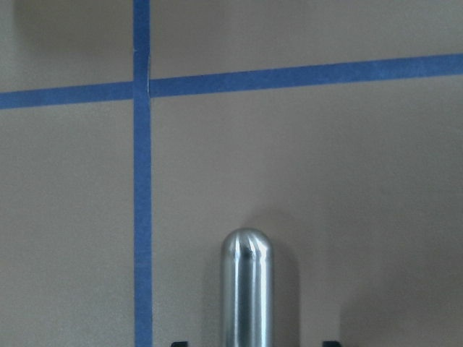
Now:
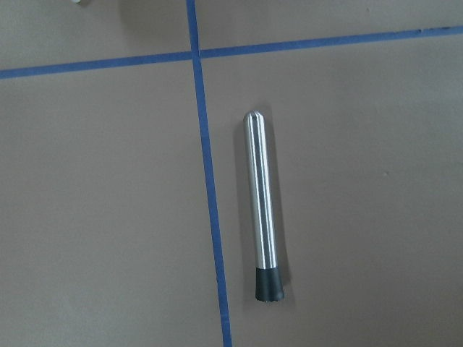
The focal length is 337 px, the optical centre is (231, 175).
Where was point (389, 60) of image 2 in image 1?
out of view
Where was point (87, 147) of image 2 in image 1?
out of view
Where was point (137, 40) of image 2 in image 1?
[37, 58]
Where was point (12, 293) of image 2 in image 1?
out of view
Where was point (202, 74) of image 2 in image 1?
[150, 132]
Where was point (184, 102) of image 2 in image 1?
[110, 188]
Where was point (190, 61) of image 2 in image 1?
[130, 102]
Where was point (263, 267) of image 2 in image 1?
out of view
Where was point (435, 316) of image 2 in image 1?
out of view
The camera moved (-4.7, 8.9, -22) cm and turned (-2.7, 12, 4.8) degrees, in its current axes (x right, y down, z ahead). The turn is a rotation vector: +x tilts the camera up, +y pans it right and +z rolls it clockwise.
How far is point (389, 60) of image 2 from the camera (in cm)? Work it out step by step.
Same point in image 1: out of view, so can't triangulate
Depth ~ 39.0 cm
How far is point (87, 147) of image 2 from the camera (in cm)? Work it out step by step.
Same point in image 1: out of view, so can't triangulate
Depth ~ 38.0 cm
